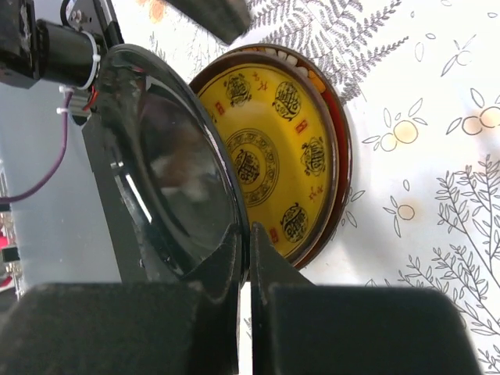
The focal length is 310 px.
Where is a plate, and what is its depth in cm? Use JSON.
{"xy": [271, 117], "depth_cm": 20.0}
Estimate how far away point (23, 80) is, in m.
0.31
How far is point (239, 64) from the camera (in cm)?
20.7
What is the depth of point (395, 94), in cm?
16.5
